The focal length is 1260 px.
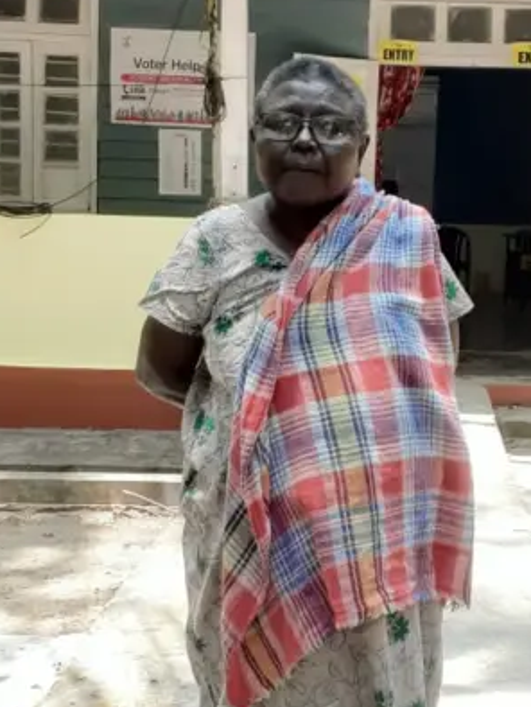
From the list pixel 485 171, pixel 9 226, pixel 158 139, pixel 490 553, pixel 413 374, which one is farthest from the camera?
pixel 485 171

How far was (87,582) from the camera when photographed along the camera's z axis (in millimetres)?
5401

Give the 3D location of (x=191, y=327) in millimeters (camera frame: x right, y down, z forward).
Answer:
(-117, -42, 2025)

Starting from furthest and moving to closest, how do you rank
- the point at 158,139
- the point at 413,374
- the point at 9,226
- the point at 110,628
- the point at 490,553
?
1. the point at 158,139
2. the point at 9,226
3. the point at 490,553
4. the point at 110,628
5. the point at 413,374

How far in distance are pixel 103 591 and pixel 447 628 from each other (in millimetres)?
1955

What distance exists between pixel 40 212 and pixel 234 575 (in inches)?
214

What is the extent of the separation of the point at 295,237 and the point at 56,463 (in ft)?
15.8

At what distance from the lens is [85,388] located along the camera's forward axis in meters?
7.25

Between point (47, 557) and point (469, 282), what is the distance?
6.79m

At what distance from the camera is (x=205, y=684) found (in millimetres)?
2081

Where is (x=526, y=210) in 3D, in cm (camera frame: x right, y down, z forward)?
(253, -138, 1207)

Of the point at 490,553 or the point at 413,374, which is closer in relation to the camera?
the point at 413,374

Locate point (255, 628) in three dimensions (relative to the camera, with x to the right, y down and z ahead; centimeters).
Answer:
(-1, 41, 191)

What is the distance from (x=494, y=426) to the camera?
6.37 meters

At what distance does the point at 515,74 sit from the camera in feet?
39.4

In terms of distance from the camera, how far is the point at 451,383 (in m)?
2.01

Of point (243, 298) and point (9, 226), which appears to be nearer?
point (243, 298)

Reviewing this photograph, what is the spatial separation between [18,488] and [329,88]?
4.69 m

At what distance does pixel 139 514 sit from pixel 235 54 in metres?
2.51

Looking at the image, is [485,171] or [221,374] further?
[485,171]

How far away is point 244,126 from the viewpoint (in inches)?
279

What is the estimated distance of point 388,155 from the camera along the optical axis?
13.9 metres

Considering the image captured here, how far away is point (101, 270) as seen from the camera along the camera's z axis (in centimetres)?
711
